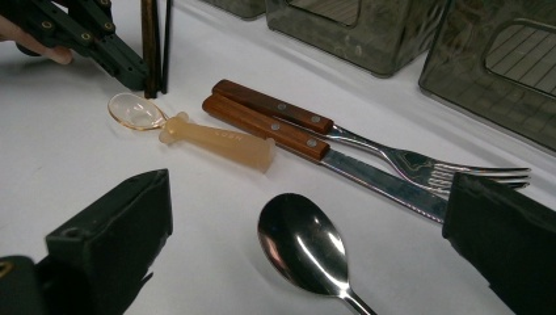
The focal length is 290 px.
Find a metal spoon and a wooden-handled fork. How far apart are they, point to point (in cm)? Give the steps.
Metal spoon: at (302, 243), depth: about 12.7 cm
Wooden-handled fork: at (420, 160), depth: about 16.6 cm
Difference across the image: about 8.1 cm
Depth difference = 16.6 - 12.7 = 3.9 cm
Straight-line distance = sqrt(difference across the image^2 + depth difference^2) = sqrt(8.1^2 + 3.9^2) = 9.0 cm
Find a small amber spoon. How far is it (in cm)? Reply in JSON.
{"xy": [210, 138], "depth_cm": 18.1}
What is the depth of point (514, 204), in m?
0.067
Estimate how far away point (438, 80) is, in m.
0.195
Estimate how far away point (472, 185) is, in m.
0.078
